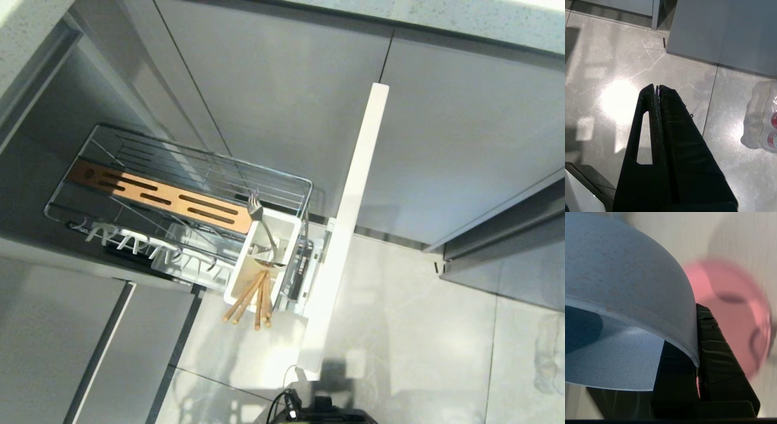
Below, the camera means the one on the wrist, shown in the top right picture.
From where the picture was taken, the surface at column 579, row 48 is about 0.808 m away.
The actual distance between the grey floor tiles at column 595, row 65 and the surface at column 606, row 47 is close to 0.076 m.
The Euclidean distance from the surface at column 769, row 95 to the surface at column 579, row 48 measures 0.690 m.
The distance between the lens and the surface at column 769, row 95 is 0.829 m.
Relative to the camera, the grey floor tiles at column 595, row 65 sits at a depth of 0.810 m.
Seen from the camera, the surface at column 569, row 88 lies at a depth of 0.796 m.
